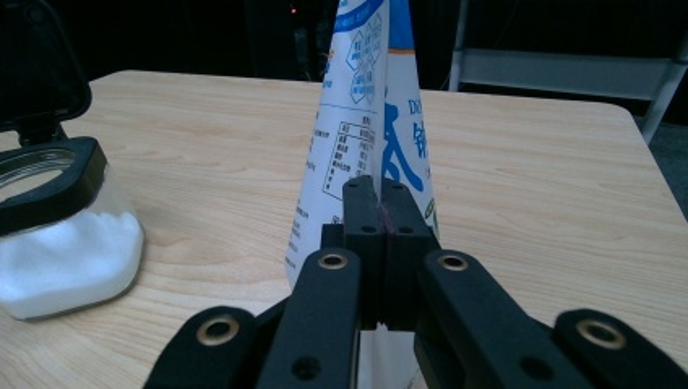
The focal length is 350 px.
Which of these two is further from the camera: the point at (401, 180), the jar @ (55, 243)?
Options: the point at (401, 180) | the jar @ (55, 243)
the jar @ (55, 243)
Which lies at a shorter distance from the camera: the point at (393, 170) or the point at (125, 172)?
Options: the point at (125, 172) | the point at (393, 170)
the point at (393, 170)
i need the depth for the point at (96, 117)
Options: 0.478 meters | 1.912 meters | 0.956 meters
0.478 meters
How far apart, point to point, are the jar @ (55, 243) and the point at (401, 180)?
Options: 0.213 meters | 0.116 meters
0.213 meters
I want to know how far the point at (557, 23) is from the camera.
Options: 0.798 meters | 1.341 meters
1.341 meters
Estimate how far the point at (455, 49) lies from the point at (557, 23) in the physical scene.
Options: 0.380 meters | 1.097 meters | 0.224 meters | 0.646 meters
0.380 meters
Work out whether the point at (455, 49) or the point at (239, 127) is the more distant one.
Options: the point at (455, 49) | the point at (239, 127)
the point at (455, 49)
